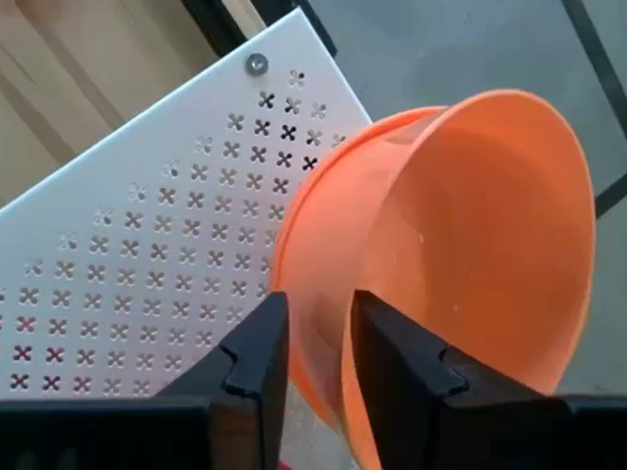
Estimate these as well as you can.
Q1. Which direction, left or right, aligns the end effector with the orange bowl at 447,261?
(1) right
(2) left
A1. (1) right

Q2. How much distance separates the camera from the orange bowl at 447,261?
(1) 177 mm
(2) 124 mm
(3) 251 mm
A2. (1) 177 mm

